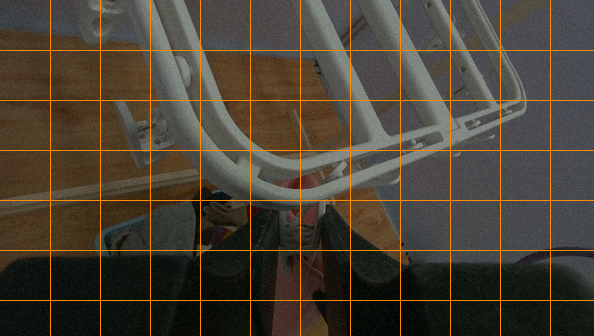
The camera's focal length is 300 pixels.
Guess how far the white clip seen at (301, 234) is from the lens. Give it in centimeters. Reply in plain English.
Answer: Seen from the camera, the white clip seen at (301, 234) lies at a depth of 13.3 cm.
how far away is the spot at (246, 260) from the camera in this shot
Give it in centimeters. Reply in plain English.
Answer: The camera sees the spot at (246, 260) at a depth of 7.7 cm.
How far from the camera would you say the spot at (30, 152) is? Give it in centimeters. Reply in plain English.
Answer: Measured from the camera, the spot at (30, 152) is 43.4 cm away.
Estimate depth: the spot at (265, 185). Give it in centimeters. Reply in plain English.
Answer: The depth of the spot at (265, 185) is 10.0 cm.
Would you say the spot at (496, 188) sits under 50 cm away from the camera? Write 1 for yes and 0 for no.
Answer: 0
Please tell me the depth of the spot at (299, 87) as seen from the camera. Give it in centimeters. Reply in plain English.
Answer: The distance between the lens and the spot at (299, 87) is 88.6 cm.
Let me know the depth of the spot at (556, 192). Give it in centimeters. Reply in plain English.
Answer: The spot at (556, 192) is at a depth of 64.6 cm.
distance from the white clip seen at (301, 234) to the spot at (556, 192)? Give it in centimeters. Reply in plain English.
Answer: The estimated distance from the spot at (556, 192) to the white clip seen at (301, 234) is 75.3 cm.
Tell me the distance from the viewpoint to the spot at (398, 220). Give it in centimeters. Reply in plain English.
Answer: The camera is separated from the spot at (398, 220) by 94.2 cm.
